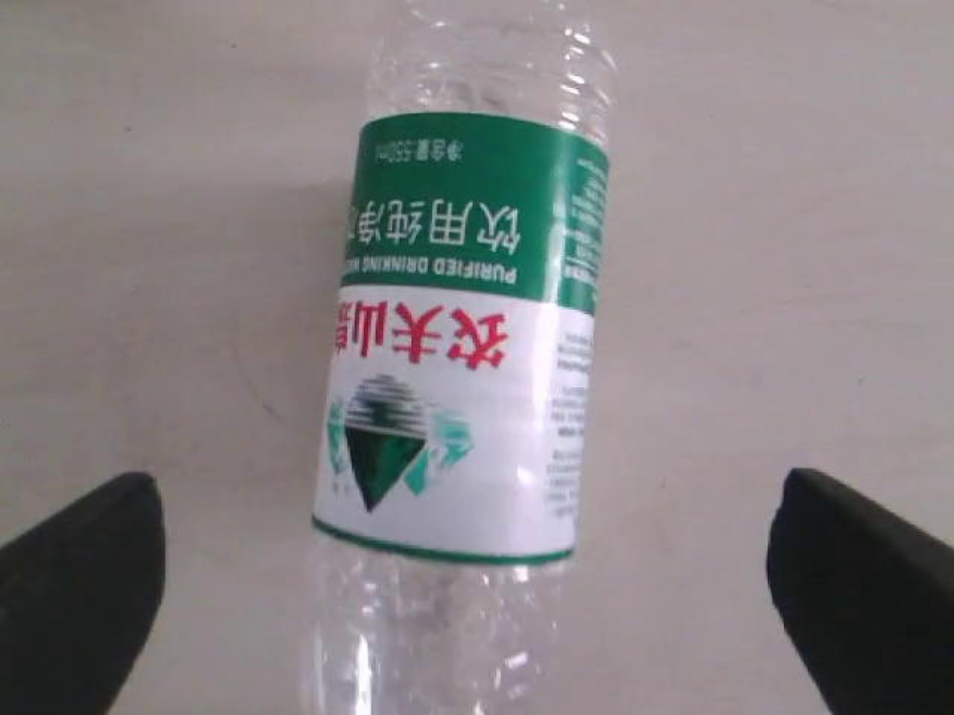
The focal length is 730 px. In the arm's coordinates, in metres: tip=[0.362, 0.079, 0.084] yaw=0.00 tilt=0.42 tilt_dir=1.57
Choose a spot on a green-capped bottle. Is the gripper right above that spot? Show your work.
Green-capped bottle: at (455, 373)
Where the gripper would land: (469, 496)
Gap right in the picture ≈ -0.004 m
Gap up in the picture ≈ 0.025 m
Picture right, in the arm's axes = (cos(yaw), sin(yaw)) = (cos(0.00), sin(0.00)) = (1.000, 0.000)
Picture up, in the arm's axes = (-sin(yaw), cos(yaw)) = (0.000, 1.000)
Move = gap right × picture right + gap up × picture up = -0.004 × (1.000, 0.000) + 0.025 × (0.000, 1.000) = (-0.004, 0.025) m
New position = tip + move = (0.362, 0.079) + (-0.004, 0.025) = (0.358, 0.104) m
Length of the move = √((-0.004)² + 0.025²) = 0.025 m
Lined up (within 0.02 m)? 0.025 ≥ 0.02, so no
